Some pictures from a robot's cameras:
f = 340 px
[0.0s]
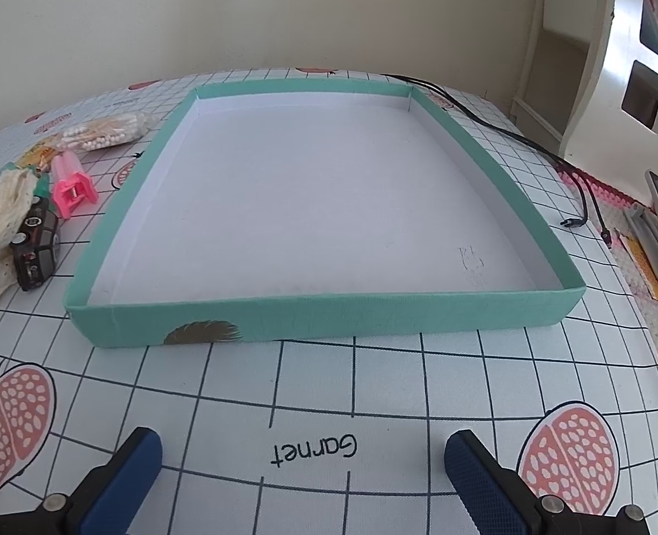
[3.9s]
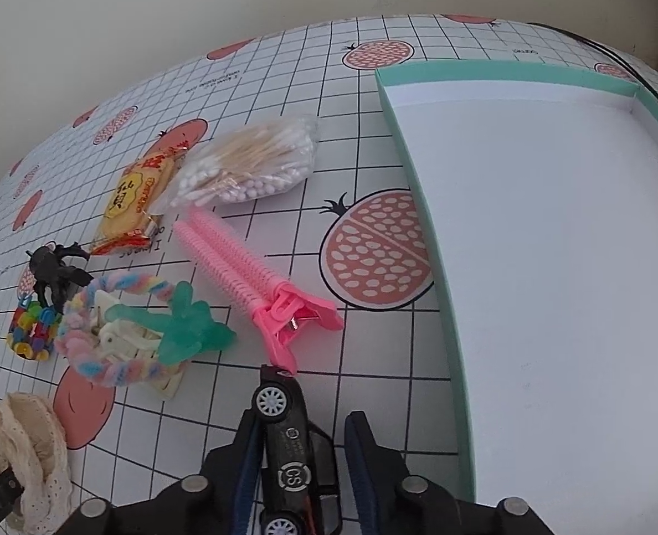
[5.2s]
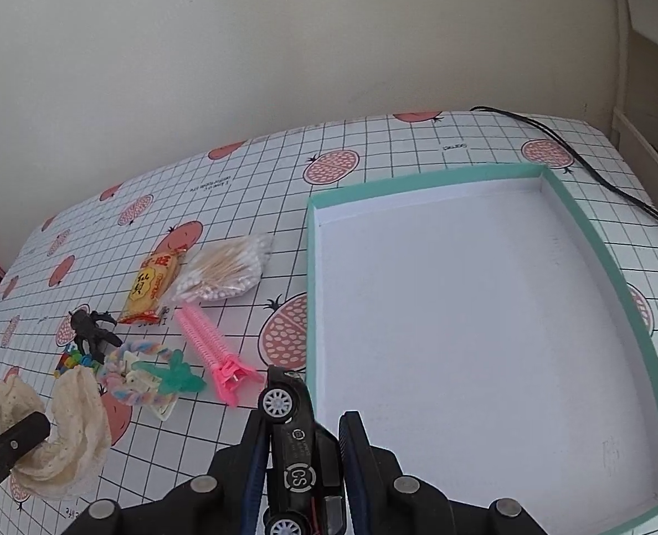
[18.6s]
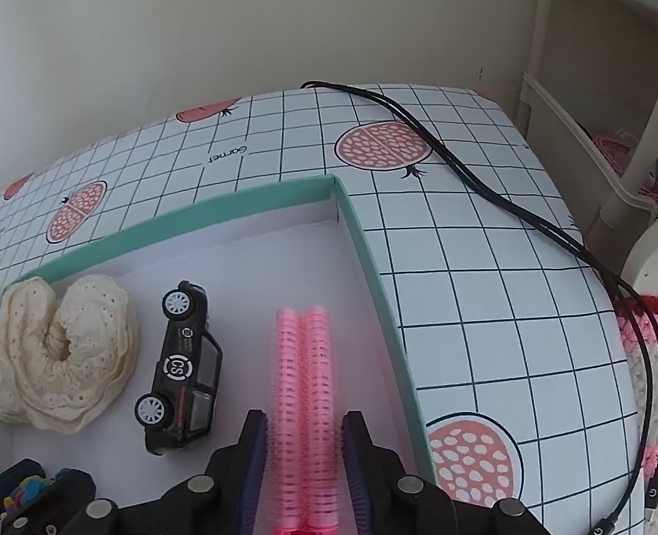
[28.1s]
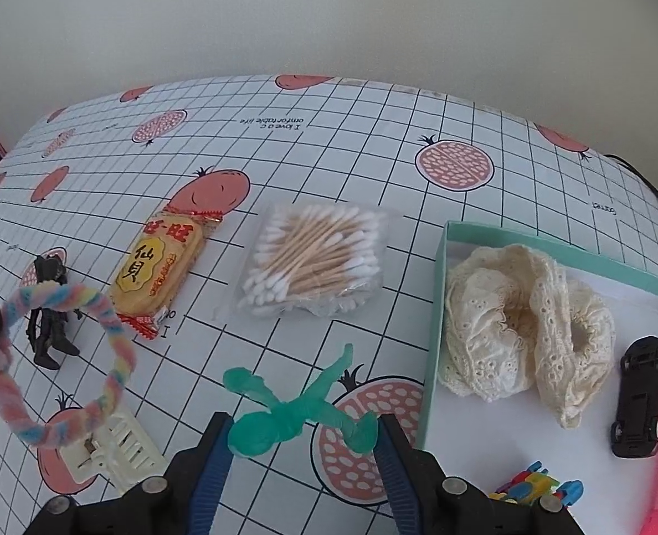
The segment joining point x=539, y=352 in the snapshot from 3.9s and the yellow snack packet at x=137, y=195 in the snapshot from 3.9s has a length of 237 mm.
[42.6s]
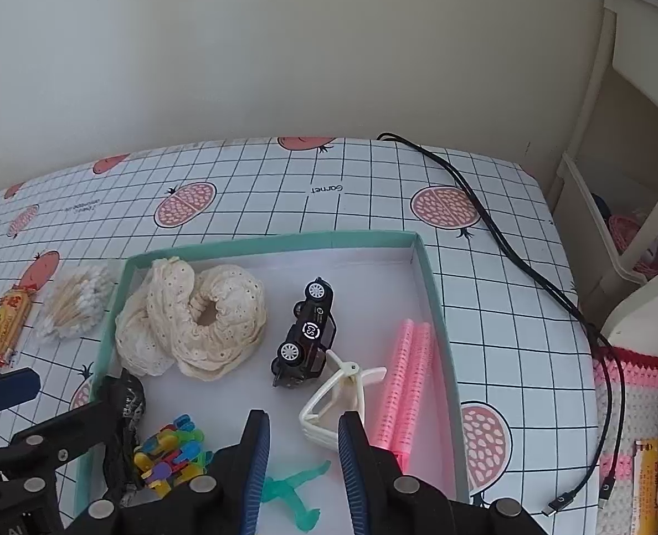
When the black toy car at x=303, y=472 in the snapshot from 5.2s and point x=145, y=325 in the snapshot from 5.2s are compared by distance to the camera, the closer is the black toy car at x=303, y=472 in the snapshot from 5.2s.
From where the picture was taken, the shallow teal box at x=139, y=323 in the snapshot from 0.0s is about 111 mm away.
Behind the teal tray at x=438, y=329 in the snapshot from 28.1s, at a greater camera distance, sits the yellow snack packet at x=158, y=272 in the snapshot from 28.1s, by 43 mm.
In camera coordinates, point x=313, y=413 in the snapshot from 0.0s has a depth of 113 mm.
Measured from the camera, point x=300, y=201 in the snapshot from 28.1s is 240 mm away.
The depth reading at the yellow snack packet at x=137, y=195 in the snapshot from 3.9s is 194 mm.
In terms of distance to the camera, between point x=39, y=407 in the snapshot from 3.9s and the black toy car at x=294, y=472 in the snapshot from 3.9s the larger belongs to point x=39, y=407 in the snapshot from 3.9s.
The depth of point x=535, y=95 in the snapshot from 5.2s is 415 mm.
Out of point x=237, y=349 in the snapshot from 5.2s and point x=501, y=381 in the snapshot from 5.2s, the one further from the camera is point x=237, y=349 in the snapshot from 5.2s.
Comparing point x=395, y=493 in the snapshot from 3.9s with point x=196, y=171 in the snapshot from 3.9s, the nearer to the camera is point x=395, y=493 in the snapshot from 3.9s.
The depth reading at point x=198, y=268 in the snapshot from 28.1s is 216 mm.
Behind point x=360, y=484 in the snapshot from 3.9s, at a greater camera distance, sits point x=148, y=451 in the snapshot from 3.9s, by 52 mm.
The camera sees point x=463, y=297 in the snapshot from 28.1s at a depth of 151 mm.
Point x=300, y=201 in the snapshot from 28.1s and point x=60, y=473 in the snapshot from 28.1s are 254 mm apart.
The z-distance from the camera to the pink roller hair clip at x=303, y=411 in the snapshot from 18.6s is 110 mm.
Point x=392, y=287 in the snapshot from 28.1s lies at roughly 195 mm from the camera.
